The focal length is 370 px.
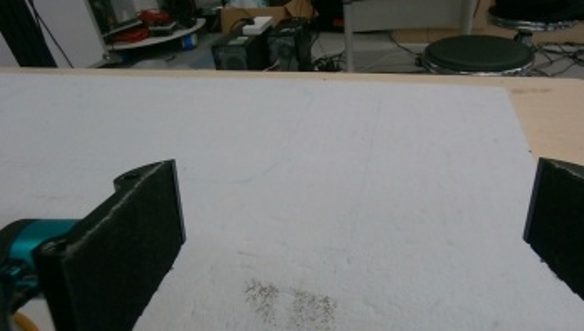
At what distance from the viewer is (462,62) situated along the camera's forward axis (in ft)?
3.35

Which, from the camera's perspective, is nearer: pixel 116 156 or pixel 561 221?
pixel 561 221

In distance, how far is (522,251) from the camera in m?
0.20

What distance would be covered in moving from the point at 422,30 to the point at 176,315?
266.2 centimetres

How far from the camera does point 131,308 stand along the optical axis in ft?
0.23

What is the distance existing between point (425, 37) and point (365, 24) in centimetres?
86.7

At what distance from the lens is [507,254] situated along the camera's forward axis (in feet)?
0.65

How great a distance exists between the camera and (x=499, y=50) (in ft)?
3.49

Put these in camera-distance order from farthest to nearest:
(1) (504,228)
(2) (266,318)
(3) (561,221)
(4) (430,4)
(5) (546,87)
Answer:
(4) (430,4) → (5) (546,87) → (1) (504,228) → (2) (266,318) → (3) (561,221)

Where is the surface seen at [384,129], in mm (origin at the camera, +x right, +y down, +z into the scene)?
(84, -33, 326)

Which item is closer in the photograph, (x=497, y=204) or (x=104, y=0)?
(x=497, y=204)

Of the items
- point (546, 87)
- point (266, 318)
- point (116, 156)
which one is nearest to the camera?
point (266, 318)

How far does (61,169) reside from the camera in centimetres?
33.1

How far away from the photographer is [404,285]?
0.19 meters

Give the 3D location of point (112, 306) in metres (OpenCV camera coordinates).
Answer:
(-0.031, 0.025, 0.066)

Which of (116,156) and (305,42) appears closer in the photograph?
(116,156)

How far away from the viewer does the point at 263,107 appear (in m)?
0.39

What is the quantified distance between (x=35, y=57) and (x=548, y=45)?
2.75 m

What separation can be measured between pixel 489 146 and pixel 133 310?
29.2 centimetres

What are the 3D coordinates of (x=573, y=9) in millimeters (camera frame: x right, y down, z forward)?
(1032, -575, 1249)

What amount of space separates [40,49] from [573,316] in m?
1.67

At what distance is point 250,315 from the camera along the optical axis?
190 millimetres

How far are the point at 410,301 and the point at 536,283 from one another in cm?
6.7
